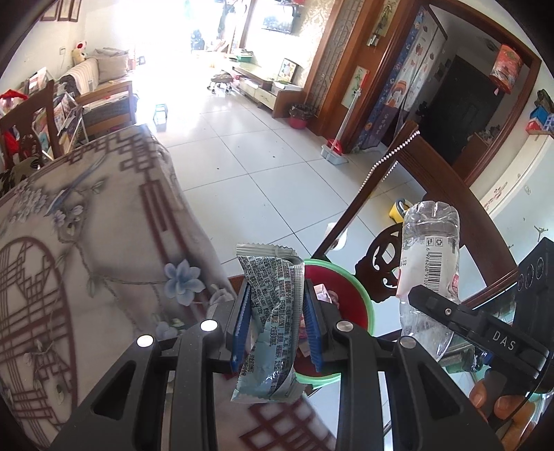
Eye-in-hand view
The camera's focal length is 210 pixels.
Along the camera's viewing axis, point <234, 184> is 146.0 centimeters out.
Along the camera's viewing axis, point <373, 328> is 36.0 centimeters out.
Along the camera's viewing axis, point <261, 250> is 12.6 centimeters out.
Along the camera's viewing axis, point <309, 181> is 167.0 centimeters out.
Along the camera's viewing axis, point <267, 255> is 12.4 centimeters out.
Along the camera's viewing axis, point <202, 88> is 254.7 centimeters out.
